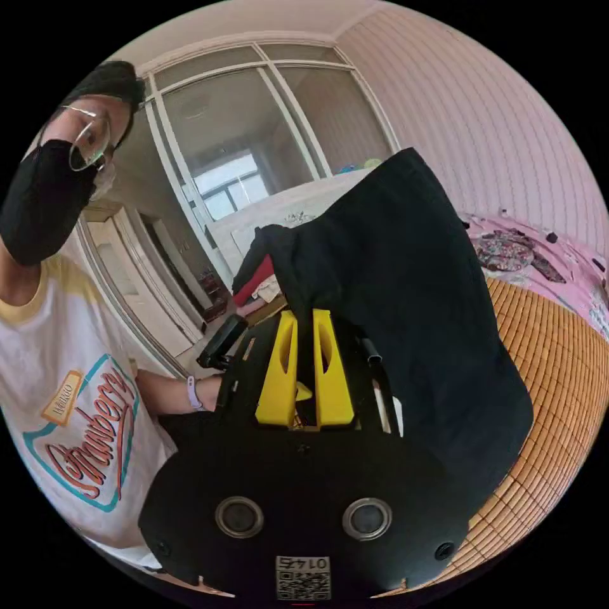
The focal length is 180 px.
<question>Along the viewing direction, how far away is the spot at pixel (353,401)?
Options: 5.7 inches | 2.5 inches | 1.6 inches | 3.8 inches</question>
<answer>2.5 inches</answer>
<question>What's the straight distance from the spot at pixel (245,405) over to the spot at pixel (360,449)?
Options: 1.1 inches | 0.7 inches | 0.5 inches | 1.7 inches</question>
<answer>1.7 inches</answer>
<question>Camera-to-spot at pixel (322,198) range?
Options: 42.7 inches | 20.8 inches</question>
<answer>42.7 inches</answer>
